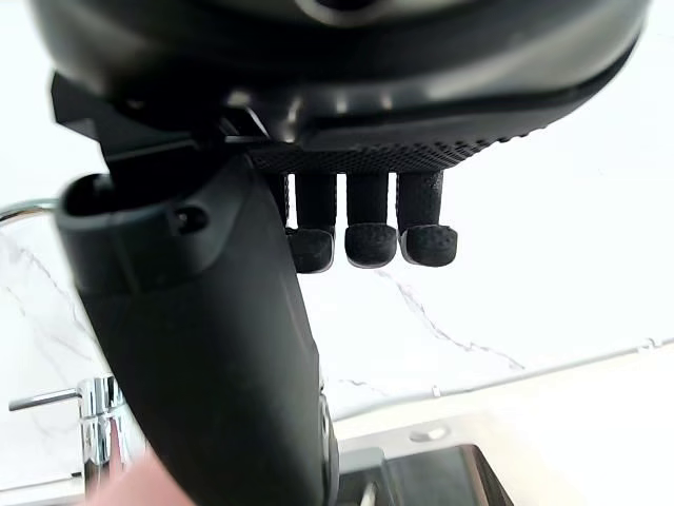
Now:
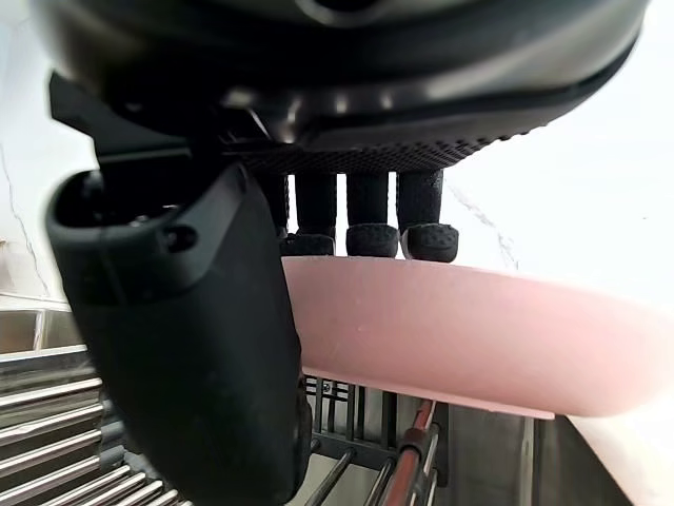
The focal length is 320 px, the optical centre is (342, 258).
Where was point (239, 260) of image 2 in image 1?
on the gripper
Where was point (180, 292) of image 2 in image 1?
on the gripper
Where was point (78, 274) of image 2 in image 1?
on the gripper
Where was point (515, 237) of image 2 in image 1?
[412, 277]
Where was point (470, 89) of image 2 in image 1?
on the gripper
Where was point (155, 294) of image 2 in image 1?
on the gripper
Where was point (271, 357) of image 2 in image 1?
on the gripper
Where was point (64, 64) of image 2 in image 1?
on the gripper
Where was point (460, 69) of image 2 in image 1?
on the gripper
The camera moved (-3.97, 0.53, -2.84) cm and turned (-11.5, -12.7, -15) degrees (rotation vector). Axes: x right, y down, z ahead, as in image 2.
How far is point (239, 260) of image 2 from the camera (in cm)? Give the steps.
Same point in image 1: it moves with the camera, so can't triangulate
Depth by eye ≈ 5.3 cm
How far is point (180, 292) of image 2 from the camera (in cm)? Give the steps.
Same point in image 1: it moves with the camera, so can't triangulate
Depth by eye ≈ 4.5 cm
